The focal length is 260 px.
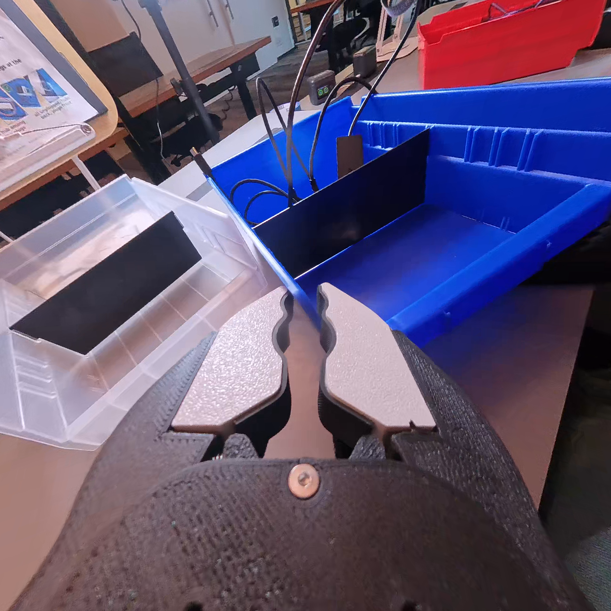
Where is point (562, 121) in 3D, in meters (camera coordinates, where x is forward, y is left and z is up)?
(0.165, -0.165, 0.118)

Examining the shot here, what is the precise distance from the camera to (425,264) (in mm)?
235

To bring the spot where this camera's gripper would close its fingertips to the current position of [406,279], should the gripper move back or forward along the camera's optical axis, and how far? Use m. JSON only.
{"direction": "forward", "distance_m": 0.086}

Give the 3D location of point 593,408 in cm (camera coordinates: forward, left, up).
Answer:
(17.0, -19.0, -6.8)

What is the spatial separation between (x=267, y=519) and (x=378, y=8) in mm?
4320

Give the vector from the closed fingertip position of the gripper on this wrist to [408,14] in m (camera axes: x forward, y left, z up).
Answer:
(0.839, -0.394, 1.106)

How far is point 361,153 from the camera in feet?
0.98

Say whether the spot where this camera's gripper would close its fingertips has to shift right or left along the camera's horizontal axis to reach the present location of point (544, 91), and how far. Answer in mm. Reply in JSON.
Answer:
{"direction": "right", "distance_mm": 155}

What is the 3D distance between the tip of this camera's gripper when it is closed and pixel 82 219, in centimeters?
42.1

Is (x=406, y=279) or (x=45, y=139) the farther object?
(x=45, y=139)

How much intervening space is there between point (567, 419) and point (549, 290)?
0.10m

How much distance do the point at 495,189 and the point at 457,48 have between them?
0.51 metres

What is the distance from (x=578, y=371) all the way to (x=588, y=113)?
167 mm

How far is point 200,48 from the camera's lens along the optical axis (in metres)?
3.96

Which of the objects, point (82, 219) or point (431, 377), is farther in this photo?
point (82, 219)

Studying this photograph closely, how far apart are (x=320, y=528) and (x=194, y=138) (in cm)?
249.1

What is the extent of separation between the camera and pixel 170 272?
0.34 meters

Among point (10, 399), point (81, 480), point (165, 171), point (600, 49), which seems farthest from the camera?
point (165, 171)

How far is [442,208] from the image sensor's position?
0.27 meters

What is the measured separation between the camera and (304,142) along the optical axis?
31.7 centimetres

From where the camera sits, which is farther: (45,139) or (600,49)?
(600,49)

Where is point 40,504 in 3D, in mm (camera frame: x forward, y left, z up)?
(218, 225, -170)

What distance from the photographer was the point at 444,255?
235mm

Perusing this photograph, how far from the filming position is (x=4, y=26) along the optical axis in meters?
0.31

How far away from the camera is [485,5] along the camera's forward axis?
58.6 cm

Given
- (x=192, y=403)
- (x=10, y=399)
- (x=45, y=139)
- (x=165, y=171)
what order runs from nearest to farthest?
(x=192, y=403)
(x=10, y=399)
(x=45, y=139)
(x=165, y=171)

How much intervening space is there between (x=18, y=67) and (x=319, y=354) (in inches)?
19.99
